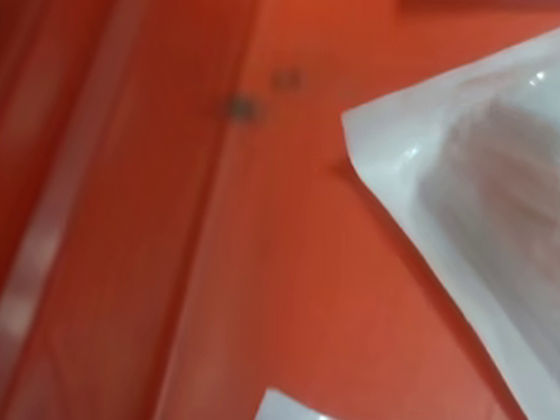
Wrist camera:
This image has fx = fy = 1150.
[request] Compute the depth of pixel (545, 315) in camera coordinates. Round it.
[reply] 0.16 m
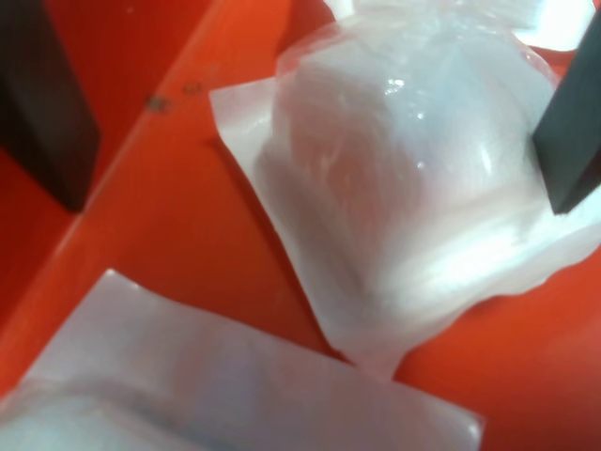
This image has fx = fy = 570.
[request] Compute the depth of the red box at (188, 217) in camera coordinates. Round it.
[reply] 0.12 m
